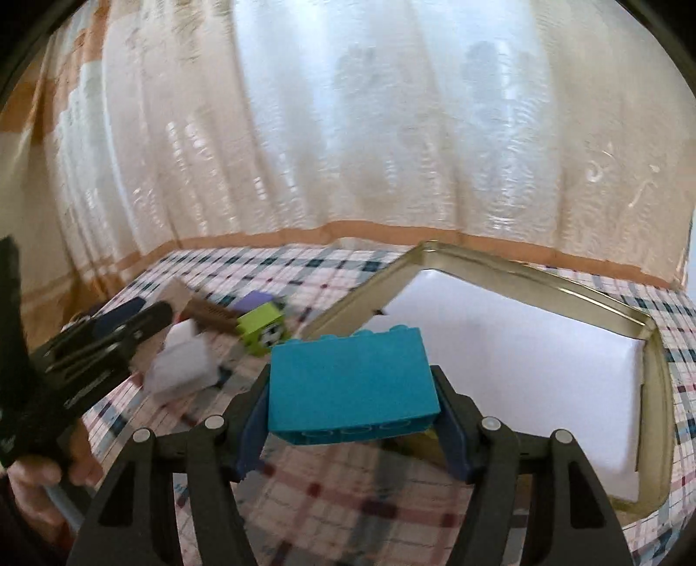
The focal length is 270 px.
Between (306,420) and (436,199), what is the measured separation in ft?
1.058

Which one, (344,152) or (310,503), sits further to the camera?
(344,152)

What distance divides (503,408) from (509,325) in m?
0.095

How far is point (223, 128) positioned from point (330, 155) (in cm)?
18.6

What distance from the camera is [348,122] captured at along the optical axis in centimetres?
31.5

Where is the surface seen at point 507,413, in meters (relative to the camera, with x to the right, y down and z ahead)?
(0.114, 0.083, 0.158)

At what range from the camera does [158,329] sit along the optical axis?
5.90 inches

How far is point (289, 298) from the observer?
1.045 feet

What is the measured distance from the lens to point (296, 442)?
0.092 m

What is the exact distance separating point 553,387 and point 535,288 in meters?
0.111

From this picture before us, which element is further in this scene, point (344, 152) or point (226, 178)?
point (226, 178)

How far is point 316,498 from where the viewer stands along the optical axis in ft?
0.439

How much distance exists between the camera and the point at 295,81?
0.282 m

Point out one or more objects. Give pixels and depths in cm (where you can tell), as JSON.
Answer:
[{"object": "gold tin", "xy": [652, 379]}, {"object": "teal block", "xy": [349, 385], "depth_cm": 9.4}]

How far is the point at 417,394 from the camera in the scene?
3.52 inches

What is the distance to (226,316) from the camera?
27.6 cm

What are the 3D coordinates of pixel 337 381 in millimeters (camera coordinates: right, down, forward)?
(-5, 30, 95)

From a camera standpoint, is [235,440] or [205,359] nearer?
[235,440]
